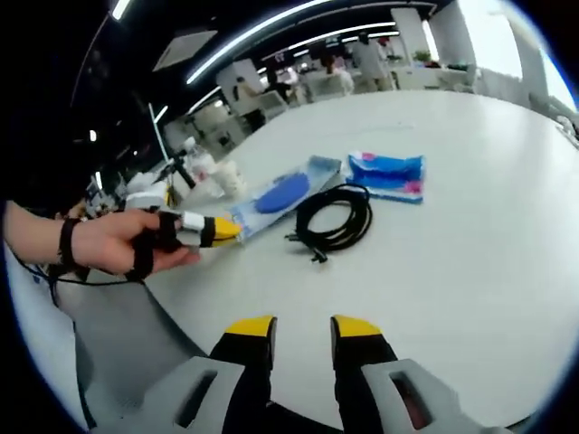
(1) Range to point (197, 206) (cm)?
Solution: 50.0
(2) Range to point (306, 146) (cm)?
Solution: 48.7
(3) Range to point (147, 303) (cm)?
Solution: 29.0
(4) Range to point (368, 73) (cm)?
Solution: 189.2
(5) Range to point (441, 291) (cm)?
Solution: 13.8
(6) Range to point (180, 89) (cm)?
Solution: 309.7
